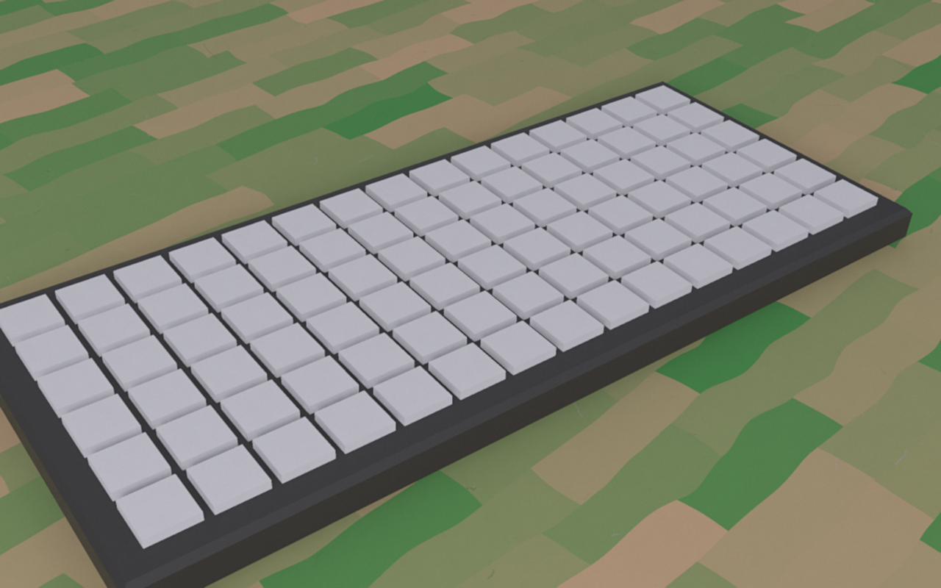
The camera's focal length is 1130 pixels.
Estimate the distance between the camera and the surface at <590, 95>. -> The camera is 20.1 inches from the surface at <590, 95>.
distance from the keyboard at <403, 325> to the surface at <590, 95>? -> approx 8.2 inches
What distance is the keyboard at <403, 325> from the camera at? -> Close to 13.5 inches.
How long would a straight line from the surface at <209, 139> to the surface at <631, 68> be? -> Around 7.9 inches, point to point.
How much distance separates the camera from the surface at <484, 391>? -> Close to 12.8 inches.
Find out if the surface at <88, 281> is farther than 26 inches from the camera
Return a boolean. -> False
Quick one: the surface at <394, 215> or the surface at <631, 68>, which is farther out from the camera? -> Looks like the surface at <631, 68>.
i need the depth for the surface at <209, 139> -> It's about 18.5 inches away.
